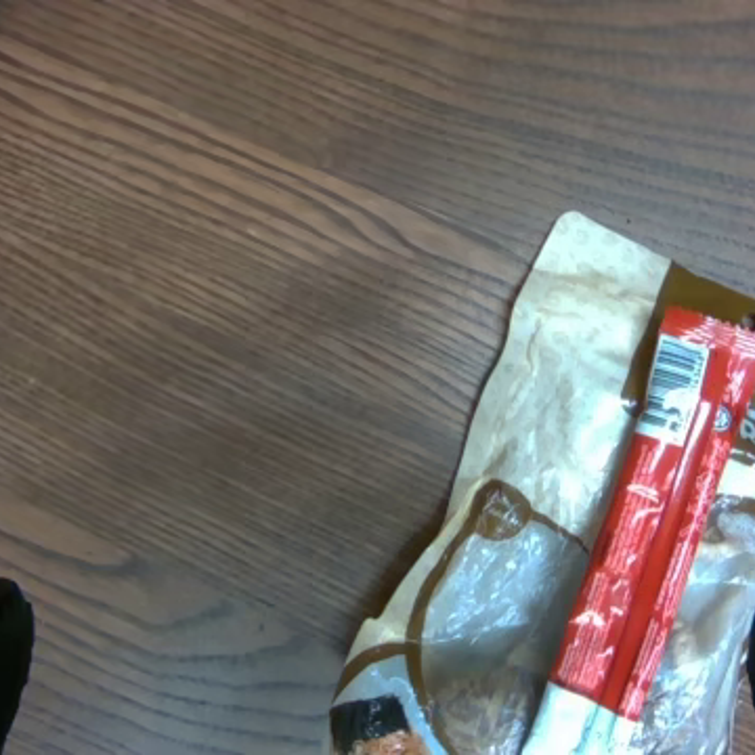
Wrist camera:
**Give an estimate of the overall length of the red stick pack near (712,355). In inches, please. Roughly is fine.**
approx. 5 in

